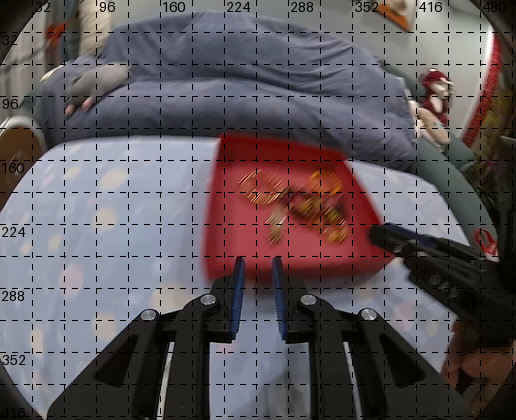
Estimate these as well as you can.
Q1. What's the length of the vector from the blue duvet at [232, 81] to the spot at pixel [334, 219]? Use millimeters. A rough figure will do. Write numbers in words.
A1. nine hundred seventy-four millimetres

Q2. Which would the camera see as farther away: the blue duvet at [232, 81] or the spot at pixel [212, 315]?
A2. the blue duvet at [232, 81]

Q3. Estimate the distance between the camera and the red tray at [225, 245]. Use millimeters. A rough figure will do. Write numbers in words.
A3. two hundred forty millimetres

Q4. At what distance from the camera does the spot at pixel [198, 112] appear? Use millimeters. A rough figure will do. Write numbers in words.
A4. seven hundred ten millimetres

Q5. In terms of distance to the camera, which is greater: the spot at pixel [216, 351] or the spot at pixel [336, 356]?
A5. the spot at pixel [216, 351]

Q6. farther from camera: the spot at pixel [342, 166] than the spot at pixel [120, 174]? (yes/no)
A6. yes

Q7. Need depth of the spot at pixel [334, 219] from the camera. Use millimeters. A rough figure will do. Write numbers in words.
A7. two hundred ninety-two millimetres

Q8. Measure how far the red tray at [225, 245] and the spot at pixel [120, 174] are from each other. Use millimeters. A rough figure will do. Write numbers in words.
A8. two hundred forty millimetres

